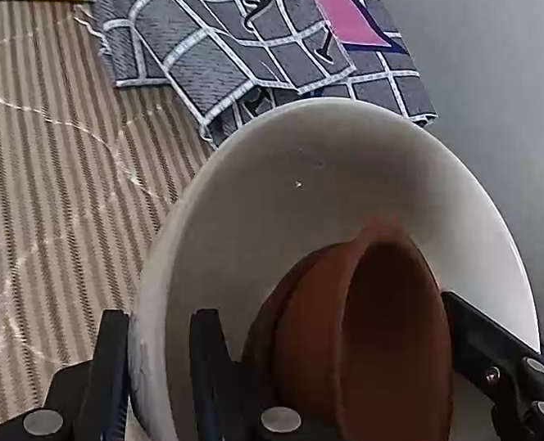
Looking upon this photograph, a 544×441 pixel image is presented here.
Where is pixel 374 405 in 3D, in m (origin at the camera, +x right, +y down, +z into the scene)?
(0.030, 0.050, 0.131)

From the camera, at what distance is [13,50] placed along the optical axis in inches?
10.97

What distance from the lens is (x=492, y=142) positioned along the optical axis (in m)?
0.498

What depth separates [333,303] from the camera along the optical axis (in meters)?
0.099

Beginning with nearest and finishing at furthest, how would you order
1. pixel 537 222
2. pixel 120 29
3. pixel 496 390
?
pixel 496 390 < pixel 120 29 < pixel 537 222

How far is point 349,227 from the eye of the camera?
153 millimetres

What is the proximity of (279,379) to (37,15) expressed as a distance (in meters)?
0.312

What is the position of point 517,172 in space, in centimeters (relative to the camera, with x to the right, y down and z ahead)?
(25.8, -4.6, 47.8)

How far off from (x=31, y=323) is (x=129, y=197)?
3.58 inches

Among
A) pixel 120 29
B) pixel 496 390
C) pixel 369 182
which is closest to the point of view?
pixel 496 390

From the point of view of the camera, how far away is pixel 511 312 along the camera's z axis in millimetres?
147

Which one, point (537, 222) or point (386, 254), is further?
point (537, 222)

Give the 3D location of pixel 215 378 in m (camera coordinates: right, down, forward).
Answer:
(-0.010, 0.029, 0.090)

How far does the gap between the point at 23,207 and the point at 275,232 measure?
15.6cm

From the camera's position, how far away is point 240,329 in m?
0.133

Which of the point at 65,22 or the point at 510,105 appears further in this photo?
the point at 510,105

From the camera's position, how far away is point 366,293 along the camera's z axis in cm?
13.6

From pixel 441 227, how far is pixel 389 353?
0.144 ft

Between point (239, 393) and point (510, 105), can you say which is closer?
point (239, 393)

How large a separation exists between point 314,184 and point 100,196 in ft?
0.510

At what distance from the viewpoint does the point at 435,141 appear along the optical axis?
0.142 metres

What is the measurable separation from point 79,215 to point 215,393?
0.185 metres

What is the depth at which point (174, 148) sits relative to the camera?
30.0 cm
